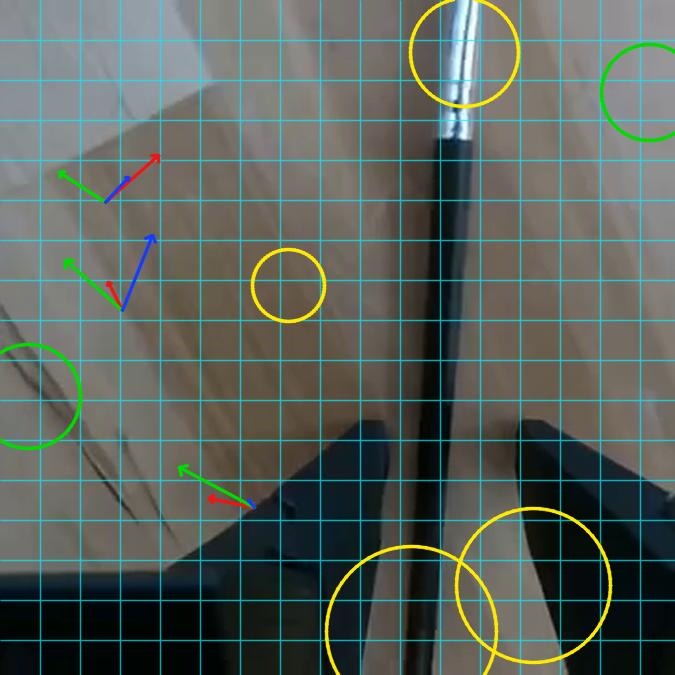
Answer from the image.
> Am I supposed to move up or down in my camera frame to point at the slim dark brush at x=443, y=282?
up
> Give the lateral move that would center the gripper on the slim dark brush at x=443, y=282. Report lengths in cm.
0.4 centimeters to the left
